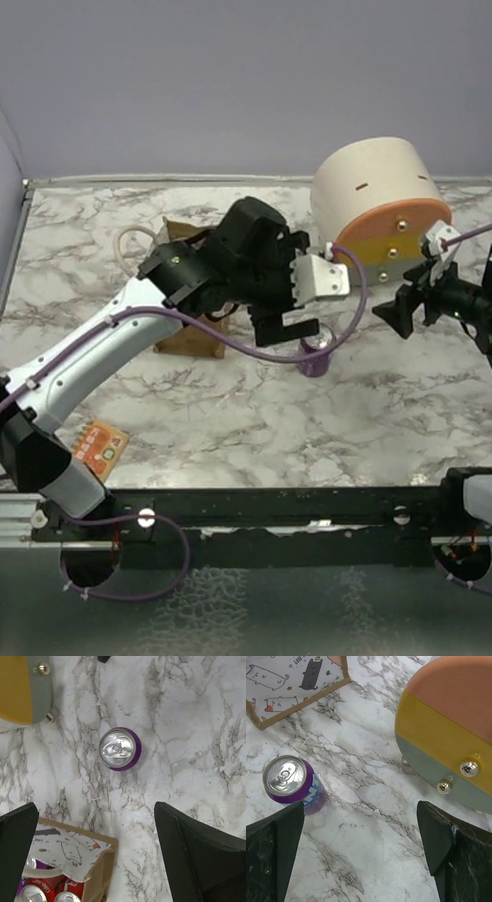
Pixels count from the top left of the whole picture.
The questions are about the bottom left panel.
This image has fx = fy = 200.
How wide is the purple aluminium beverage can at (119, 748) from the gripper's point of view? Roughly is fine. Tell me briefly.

The purple aluminium beverage can at (119, 748) is roughly 6 cm across.

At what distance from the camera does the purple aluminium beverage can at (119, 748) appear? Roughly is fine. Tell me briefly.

The depth of the purple aluminium beverage can at (119, 748) is 28 cm.

